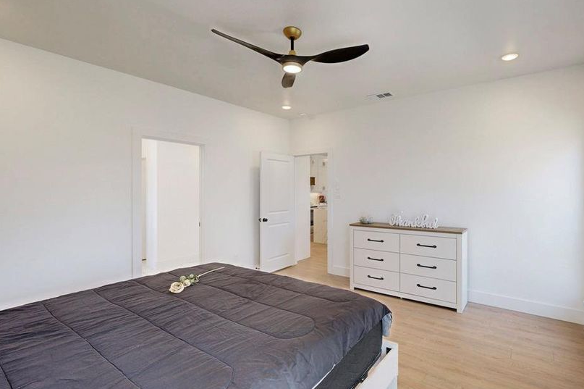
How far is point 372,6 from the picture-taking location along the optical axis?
2.15 metres

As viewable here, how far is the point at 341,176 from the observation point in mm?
4954

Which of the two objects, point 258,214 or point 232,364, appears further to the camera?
point 258,214

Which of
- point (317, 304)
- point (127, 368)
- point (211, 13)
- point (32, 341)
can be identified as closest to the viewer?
point (127, 368)

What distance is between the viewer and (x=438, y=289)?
3.65 meters

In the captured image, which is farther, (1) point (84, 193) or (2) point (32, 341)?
(1) point (84, 193)

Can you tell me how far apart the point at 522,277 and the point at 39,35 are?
541 centimetres

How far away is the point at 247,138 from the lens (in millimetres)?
4879

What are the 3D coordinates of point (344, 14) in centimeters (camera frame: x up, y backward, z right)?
(134, -223, 39)

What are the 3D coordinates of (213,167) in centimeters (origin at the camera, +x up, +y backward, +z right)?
(39, -437, -115)

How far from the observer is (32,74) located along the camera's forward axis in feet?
9.10

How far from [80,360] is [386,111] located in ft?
14.4

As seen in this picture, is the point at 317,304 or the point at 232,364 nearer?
the point at 232,364

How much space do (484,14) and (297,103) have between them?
105 inches

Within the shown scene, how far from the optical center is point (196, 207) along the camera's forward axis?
5626 mm

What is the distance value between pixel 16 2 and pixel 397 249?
432 centimetres

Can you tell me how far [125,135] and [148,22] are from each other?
147 centimetres

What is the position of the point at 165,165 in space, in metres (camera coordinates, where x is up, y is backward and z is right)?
(0.51, -5.27, -2.23)

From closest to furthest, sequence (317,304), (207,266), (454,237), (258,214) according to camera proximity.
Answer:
(317,304) < (207,266) < (454,237) < (258,214)

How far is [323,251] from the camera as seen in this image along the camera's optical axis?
6916mm

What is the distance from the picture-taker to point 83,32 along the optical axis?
8.17 feet

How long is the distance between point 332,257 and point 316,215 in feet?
9.63

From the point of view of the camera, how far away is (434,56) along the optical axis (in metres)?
2.96
